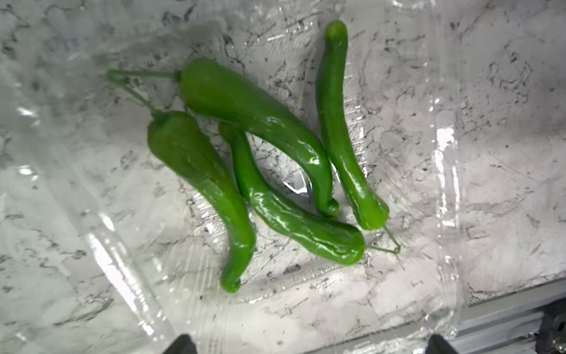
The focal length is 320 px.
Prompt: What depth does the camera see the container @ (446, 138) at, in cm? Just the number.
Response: 17.8

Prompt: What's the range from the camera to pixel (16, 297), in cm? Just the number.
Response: 17.0

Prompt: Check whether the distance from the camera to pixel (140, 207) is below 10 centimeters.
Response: Nope

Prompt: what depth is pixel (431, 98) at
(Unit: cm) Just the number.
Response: 16.7

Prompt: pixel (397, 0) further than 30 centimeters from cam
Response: Nope

